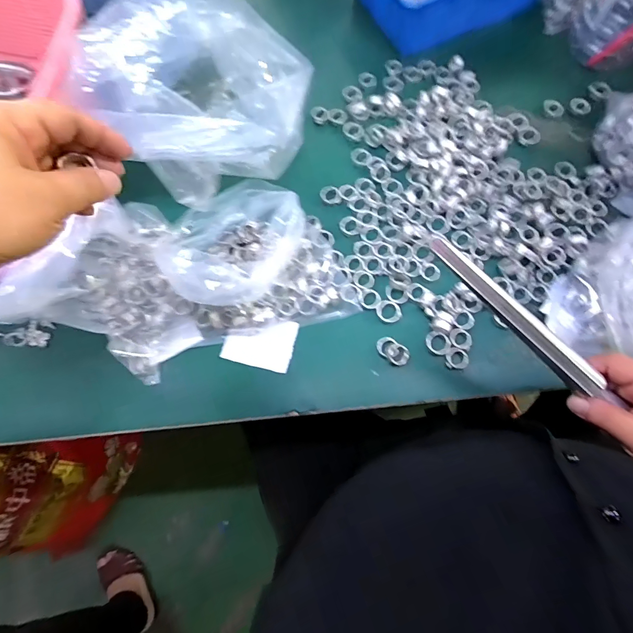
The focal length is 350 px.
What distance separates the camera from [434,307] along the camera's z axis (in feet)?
1.200

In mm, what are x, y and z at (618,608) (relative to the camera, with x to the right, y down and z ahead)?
(131, 126, 137)

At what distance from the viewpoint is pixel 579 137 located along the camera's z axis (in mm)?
424

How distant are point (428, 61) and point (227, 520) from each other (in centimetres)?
110.0

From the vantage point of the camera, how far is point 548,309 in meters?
0.345

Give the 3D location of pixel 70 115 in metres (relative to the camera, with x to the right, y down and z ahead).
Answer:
(-0.137, -0.114, 0.217)

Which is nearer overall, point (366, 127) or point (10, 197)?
point (10, 197)

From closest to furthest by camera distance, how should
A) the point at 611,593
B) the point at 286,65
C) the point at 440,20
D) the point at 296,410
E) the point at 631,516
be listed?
the point at 611,593
the point at 631,516
the point at 296,410
the point at 286,65
the point at 440,20

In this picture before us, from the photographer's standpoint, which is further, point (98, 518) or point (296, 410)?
point (98, 518)

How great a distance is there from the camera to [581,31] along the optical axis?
1.452 ft

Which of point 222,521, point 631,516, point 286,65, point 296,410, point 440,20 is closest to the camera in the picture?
point 631,516

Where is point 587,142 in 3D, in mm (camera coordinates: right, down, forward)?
(342, -218, 415)

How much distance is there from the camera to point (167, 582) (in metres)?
0.952

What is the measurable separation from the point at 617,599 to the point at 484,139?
45.1cm

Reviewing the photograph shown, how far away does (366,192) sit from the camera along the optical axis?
0.424 m

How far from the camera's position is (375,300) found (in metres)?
0.380

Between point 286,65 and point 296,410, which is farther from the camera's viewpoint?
point 286,65

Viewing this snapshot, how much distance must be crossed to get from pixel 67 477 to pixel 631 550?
103.4 centimetres

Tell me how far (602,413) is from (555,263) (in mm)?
185

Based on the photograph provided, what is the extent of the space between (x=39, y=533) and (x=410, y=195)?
1019 mm

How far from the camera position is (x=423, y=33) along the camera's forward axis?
465 millimetres

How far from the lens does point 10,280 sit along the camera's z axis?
0.282 m

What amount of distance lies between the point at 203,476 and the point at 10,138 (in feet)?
3.210
